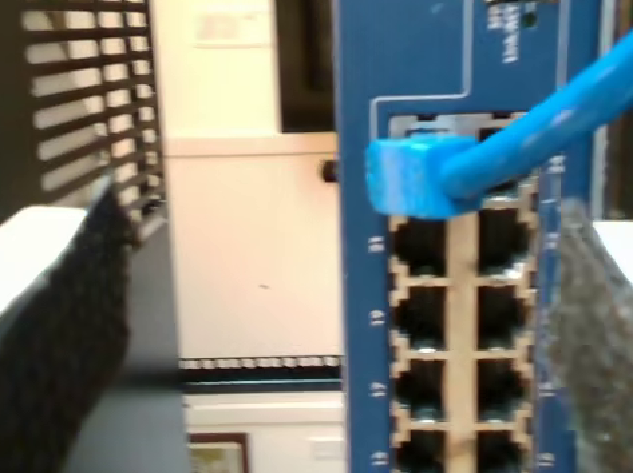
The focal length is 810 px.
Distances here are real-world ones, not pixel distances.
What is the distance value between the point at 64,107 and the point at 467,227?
30.2cm

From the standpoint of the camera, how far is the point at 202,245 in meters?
2.375

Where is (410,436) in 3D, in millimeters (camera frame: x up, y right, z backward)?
(-39, 18, -158)

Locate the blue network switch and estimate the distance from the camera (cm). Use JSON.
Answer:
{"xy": [440, 66], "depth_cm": 13.4}

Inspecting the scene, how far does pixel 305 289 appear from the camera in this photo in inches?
93.75

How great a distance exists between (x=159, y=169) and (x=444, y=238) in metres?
0.428

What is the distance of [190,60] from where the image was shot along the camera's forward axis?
2279mm

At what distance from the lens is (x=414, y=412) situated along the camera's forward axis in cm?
15.4

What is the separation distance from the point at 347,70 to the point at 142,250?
40.8cm

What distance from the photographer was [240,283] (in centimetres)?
240.5

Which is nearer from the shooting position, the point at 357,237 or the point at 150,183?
the point at 357,237

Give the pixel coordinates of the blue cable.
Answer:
(614,66)

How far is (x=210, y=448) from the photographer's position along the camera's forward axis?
2635 millimetres

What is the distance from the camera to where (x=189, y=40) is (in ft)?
7.435

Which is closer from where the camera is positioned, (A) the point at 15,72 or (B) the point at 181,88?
(A) the point at 15,72

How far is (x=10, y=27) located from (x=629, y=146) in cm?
28.9

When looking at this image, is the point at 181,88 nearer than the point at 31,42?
No

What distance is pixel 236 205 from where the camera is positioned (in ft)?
7.606

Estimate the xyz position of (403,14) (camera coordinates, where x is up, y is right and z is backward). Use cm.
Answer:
(3.6, 1.4, -13.2)
